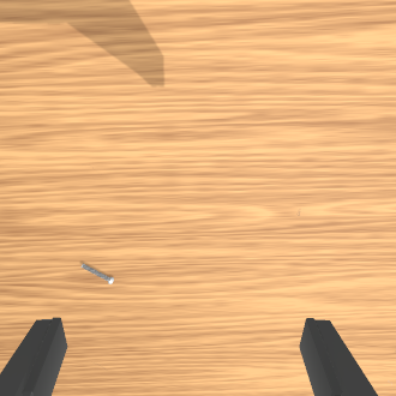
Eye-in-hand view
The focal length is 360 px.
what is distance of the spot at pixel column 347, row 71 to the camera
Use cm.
~18.5 cm.
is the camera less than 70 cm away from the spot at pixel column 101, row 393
Yes.
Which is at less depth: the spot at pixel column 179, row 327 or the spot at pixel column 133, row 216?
The spot at pixel column 133, row 216.
